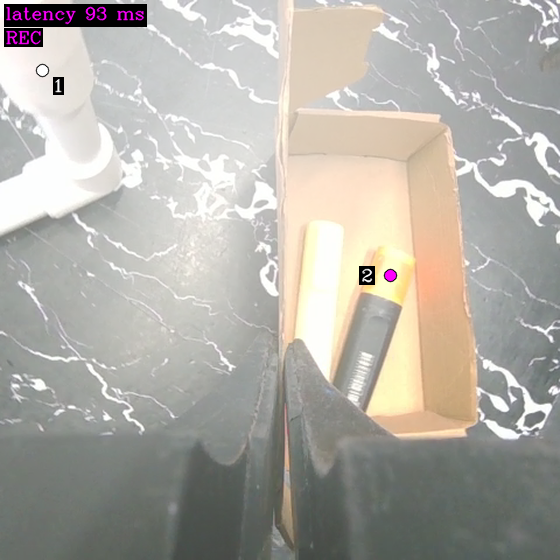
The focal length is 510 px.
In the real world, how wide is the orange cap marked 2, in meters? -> 0.027 m
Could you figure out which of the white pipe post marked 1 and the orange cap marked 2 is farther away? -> the orange cap
